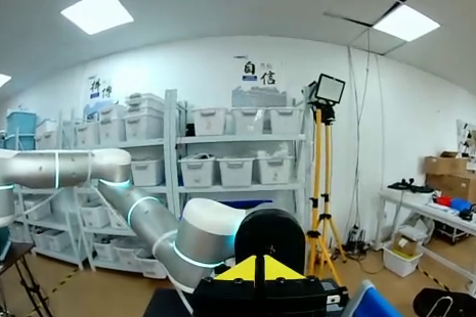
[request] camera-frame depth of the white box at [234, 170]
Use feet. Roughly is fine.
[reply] roughly 6 feet
